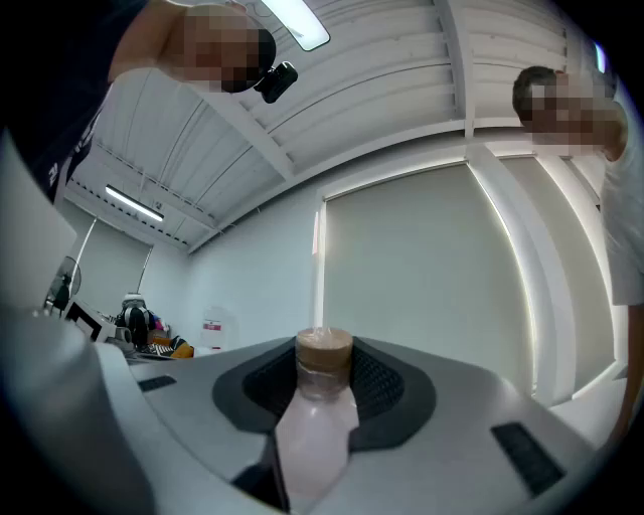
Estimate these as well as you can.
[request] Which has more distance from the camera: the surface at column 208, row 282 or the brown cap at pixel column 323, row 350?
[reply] That's the surface at column 208, row 282.
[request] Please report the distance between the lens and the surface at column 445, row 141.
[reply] Somewhere near 0.98 meters.
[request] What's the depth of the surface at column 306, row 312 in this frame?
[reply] 1.12 meters or so.
